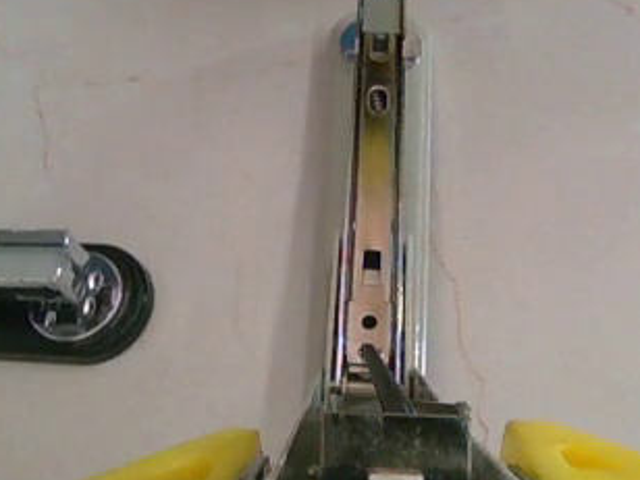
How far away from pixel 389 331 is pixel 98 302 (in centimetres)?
8.7

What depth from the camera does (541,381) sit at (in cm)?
23.7

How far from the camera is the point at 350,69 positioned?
0.288 meters

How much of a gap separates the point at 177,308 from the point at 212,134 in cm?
6.3

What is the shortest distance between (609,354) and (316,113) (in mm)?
124

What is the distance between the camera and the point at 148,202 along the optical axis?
27.4cm

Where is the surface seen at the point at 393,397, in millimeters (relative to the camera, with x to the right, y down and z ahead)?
(8, 16, 87)

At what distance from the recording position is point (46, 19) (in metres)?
0.311

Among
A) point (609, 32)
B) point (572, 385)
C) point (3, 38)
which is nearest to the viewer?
point (572, 385)

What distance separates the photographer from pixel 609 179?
0.260 m

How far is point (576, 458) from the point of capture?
3.27 inches

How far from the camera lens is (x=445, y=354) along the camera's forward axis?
0.796 ft

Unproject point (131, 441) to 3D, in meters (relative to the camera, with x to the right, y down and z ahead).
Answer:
(-0.053, 0.057, 0.242)

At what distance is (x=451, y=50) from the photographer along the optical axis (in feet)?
0.942

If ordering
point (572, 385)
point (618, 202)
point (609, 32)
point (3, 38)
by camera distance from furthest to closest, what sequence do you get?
1. point (3, 38)
2. point (609, 32)
3. point (618, 202)
4. point (572, 385)

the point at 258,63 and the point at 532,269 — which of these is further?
the point at 258,63

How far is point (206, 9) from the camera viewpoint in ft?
1.002

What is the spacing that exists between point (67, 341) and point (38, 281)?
0.081 ft

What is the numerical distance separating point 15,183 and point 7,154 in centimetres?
1.3

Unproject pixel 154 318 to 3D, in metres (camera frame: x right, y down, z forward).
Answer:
(-0.050, 0.024, 0.256)

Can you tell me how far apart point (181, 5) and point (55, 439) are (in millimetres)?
161

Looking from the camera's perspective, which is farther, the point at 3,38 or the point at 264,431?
the point at 3,38

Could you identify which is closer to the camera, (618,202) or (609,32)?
(618,202)
